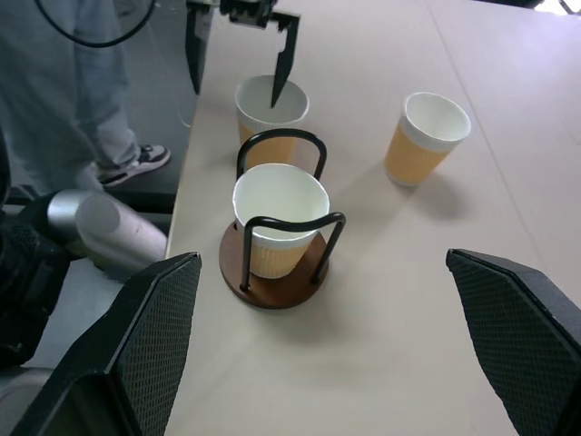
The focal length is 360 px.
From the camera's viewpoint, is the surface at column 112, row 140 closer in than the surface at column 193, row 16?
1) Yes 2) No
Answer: 2
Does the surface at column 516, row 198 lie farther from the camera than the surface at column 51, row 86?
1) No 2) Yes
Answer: 1
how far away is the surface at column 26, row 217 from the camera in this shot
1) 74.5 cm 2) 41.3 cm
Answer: 2
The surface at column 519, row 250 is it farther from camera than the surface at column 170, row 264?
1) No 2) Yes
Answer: 2
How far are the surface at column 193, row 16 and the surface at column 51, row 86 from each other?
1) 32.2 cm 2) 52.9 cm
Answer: 2
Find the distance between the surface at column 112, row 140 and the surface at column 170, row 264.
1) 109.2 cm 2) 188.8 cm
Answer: 1
